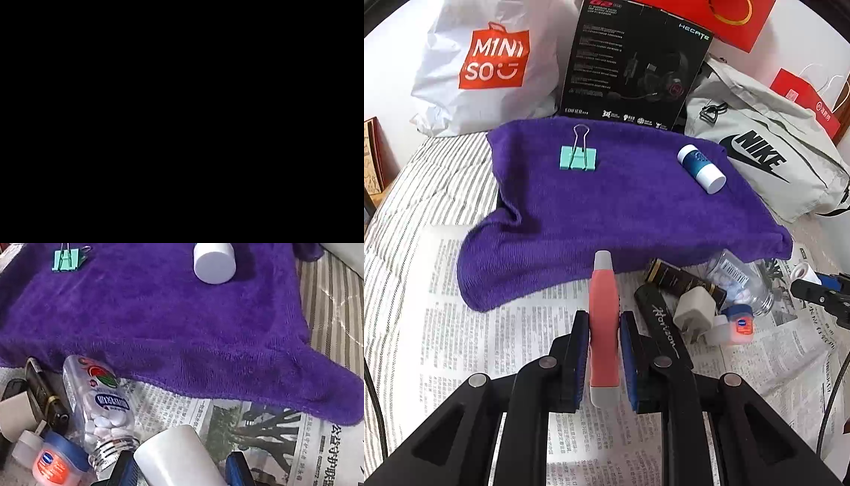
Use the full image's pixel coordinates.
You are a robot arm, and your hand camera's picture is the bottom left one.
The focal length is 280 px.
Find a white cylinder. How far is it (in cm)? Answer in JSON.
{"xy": [181, 469], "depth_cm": 10.1}
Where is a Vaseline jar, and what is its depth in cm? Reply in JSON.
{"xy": [60, 463], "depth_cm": 15.5}
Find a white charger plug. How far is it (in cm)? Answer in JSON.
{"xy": [13, 417], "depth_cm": 17.0}
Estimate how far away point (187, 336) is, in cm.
20.7
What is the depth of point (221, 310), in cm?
21.5
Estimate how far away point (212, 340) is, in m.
0.200
